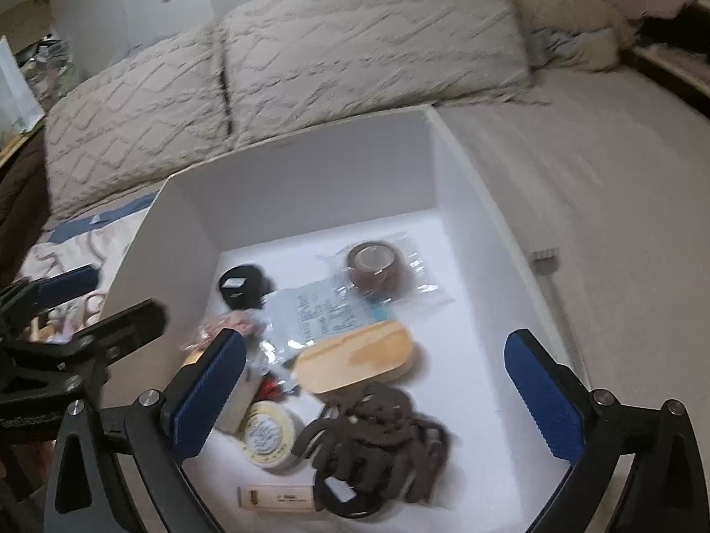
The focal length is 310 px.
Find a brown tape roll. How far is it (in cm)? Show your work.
Location: (375, 266)
Endpoints: (367, 241), (385, 299)
Span in pixels = √((385 - 367)² + (299 - 241)²) = 61 px
Actual span ≈ 5.0 cm
Depth = focal length · actual span / span in pixels = 310 · 5.0 / 61 = 25.4 cm
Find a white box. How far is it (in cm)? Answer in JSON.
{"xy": [278, 205], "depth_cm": 29.3}
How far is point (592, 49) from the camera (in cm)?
57.2
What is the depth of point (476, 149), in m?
0.415
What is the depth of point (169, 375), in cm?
19.6
